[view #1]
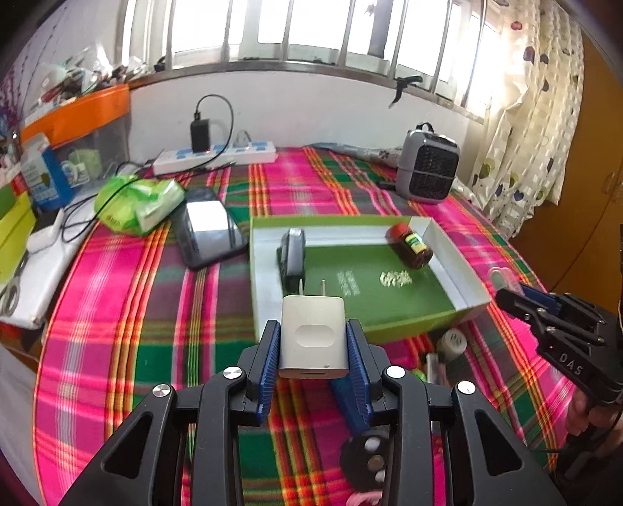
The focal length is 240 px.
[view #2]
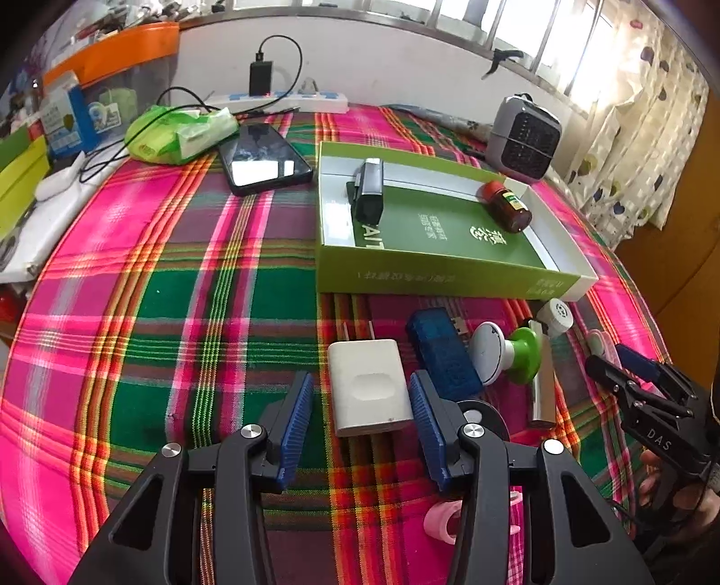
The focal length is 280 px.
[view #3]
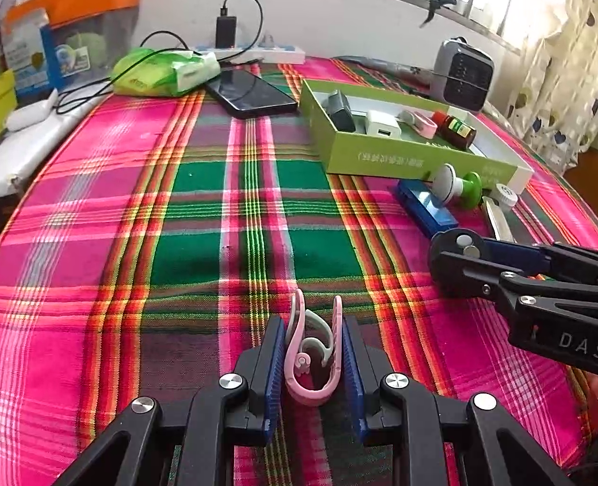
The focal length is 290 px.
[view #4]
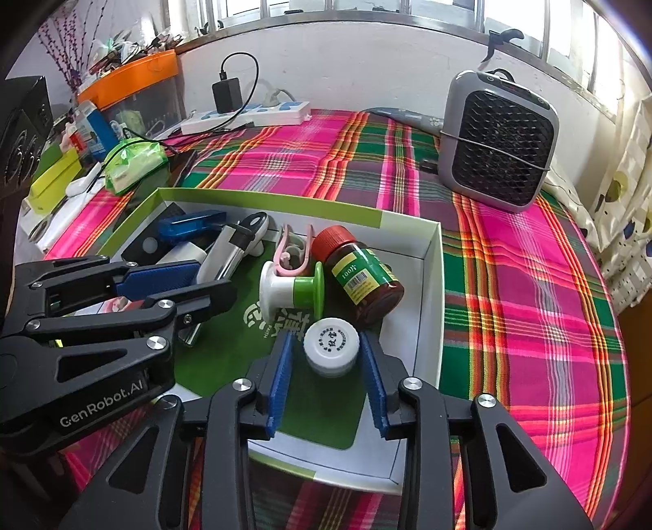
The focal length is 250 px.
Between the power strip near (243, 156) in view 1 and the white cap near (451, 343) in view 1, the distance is 44.5 centimetres.
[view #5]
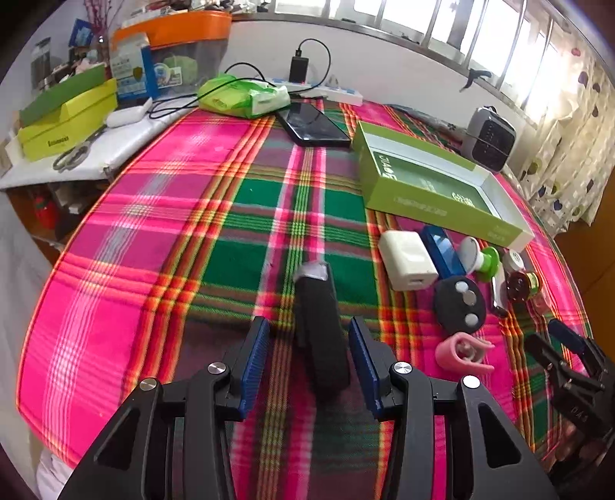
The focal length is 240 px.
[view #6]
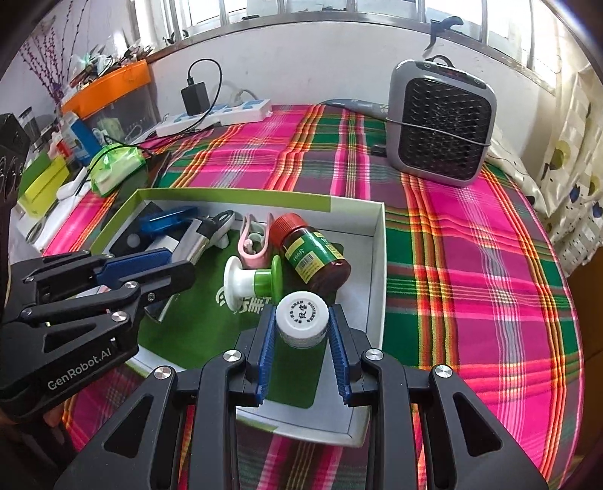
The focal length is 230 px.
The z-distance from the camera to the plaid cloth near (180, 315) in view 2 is 13.1 centimetres.
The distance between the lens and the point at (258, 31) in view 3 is 51.2 centimetres.
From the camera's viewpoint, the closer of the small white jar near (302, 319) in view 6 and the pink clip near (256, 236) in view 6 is the small white jar.
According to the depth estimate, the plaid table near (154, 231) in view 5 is 15.0 centimetres from the camera.
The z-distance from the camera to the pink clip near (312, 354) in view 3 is 11.3 centimetres.
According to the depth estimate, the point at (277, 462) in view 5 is 8.2 centimetres from the camera.
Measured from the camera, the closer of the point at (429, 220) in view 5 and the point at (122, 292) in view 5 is the point at (122, 292) in view 5.
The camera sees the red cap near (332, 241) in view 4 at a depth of 13.8 centimetres.
